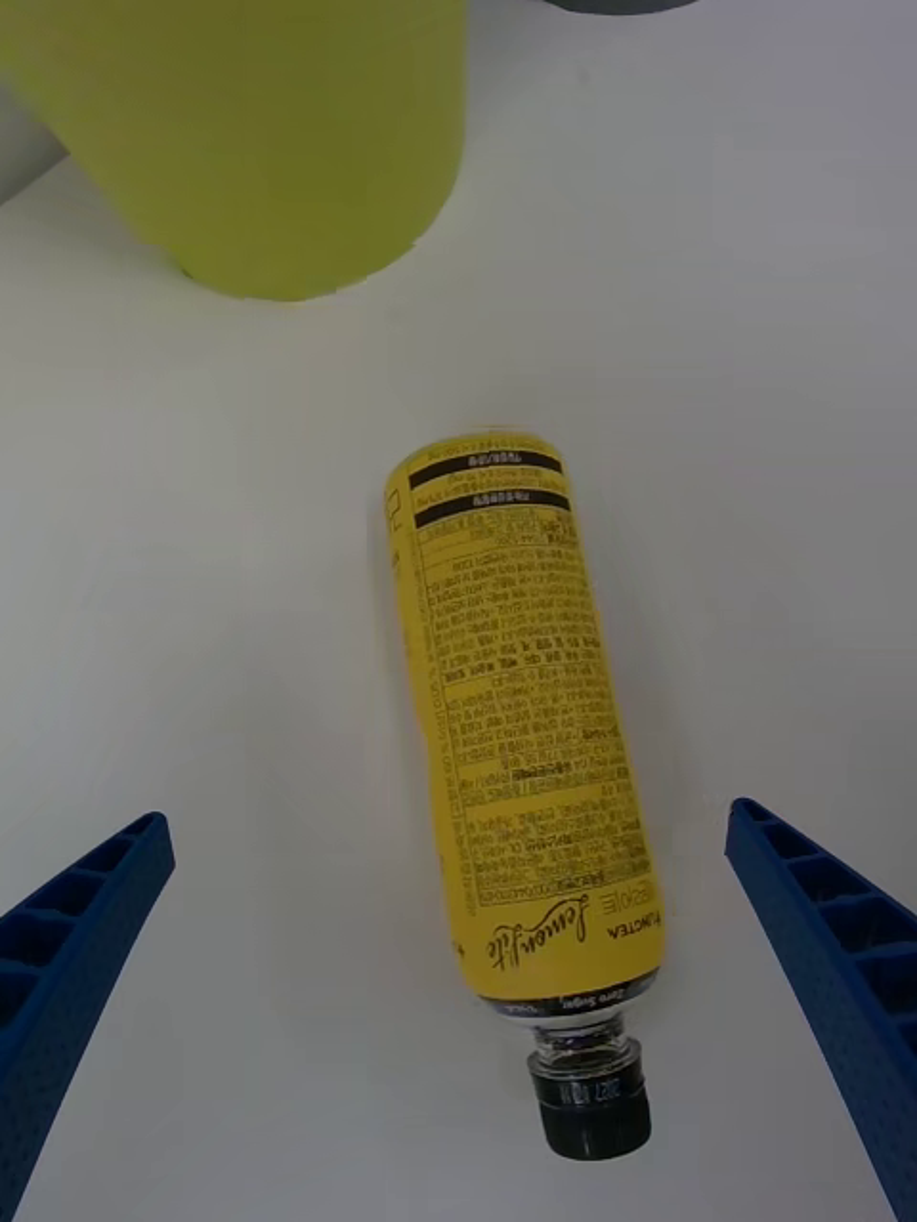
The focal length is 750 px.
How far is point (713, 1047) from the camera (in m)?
0.232
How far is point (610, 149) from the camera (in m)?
0.330
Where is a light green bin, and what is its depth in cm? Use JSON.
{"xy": [249, 136], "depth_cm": 24.3}
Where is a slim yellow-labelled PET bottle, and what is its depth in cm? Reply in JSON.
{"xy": [526, 751], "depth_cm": 20.6}
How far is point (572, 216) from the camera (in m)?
0.323
